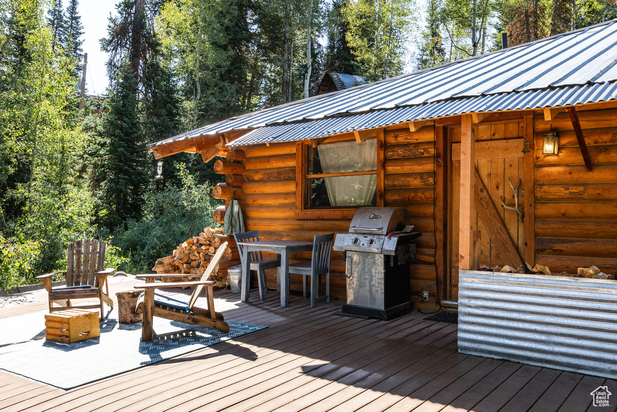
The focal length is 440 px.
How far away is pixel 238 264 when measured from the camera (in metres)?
7.09

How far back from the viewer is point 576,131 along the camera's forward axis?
420cm

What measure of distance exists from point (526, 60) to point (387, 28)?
1601 cm

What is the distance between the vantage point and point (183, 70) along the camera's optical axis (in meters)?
19.2

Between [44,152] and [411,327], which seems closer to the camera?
[411,327]

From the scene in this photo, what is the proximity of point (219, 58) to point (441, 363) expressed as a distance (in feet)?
57.2

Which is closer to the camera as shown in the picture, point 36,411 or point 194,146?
point 36,411

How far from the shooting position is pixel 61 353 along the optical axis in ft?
12.9

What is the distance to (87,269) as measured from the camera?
17.5 feet

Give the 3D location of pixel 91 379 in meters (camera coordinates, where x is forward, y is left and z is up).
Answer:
(3.28, 1.62, -1.29)

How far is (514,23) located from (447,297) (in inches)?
610

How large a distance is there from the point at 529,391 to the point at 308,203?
163 inches

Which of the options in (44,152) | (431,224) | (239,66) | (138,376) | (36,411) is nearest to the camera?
(36,411)

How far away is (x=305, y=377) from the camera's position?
3307 mm

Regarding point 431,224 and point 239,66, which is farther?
point 239,66

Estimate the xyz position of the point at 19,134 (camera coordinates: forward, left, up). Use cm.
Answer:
(1078, 708, 176)

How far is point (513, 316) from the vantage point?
360 centimetres

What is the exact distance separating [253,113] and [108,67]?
16.9 m

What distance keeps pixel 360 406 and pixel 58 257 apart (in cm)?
804

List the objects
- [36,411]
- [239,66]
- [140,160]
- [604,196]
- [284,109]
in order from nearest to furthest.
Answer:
[36,411], [604,196], [284,109], [140,160], [239,66]

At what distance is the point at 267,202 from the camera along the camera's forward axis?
7102 mm

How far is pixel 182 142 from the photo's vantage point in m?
6.91

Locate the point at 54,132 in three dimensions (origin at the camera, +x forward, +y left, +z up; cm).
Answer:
(1130, 653, 189)
